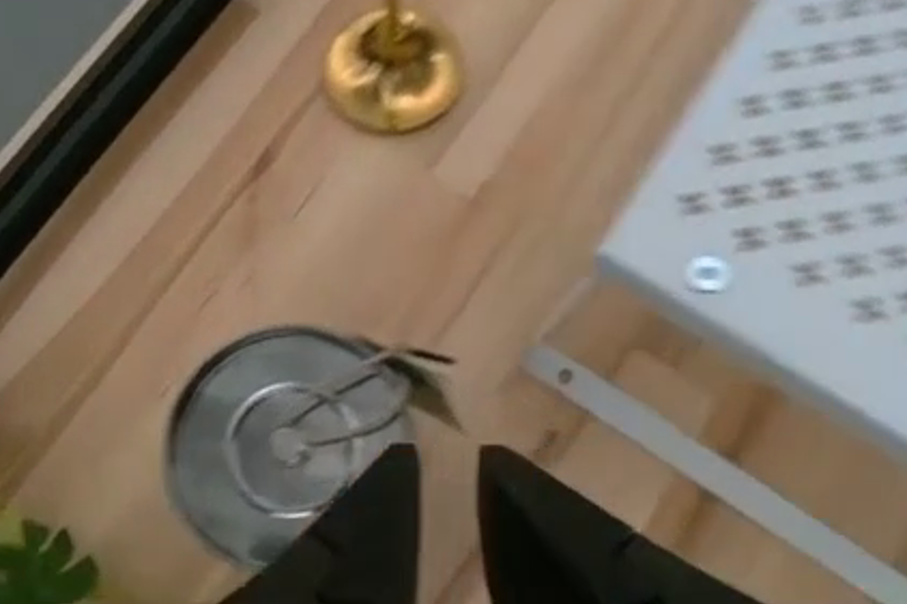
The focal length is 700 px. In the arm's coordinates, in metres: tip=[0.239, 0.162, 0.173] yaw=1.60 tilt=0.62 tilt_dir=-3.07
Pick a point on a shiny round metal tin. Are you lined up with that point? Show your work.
Shiny round metal tin: pixel (256, 482)
Going straight down, the gripper lands at: (430, 529)
Offset right in the image ≈ -0.054 m
Offset up in the image ≈ 0.011 m
Image right, in the arm's axes = (cos(yaw), sin(yaw)) = (cos(1.60), sin(1.60)) = (-0.029, 1.000)
Image up, in the arm's axes = (-sin(yaw), cos(yaw)) = (-1.000, -0.029)
Move = offset right · image right + offset up · image up = -0.054 · (-0.029, 1.000) + 0.011 · (-1.000, -0.029) = (-0.009, -0.054) m
New position = tip + move = (0.239, 0.162) + (-0.009, -0.054) = (0.230, 0.108) m
Distance to move = √((-0.009)² + (-0.054)²) = 0.055 m
Lined up (within 0.02 m)? 0.055 ≥ 0.02, so no
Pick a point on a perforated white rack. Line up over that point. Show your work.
Perforated white rack: pixel (858, 181)
Going straight down, the gripper lands at: (430, 529)
Offset right in the image ≈ 0.106 m
Offset up in the image ≈ 0.078 m
Image right, in the arm's axes = (cos(yaw), sin(yaw)) = (cos(1.60), sin(1.60)) = (-0.029, 1.000)
Image up, in the arm's axes = (-sin(yaw), cos(yaw)) = (-1.000, -0.029)
Move = offset right · image right + offset up · image up = 0.106 · (-0.029, 1.000) + 0.078 · (-1.000, -0.029) = (-0.081, 0.104) m
New position = tip + move = (0.239, 0.162) + (-0.081, 0.104) = (0.158, 0.266) m
Distance to move = √((-0.081)² + 0.104²) = 0.132 m
Already lined up (within 0.02 m)? 0.132 ≥ 0.02, so no
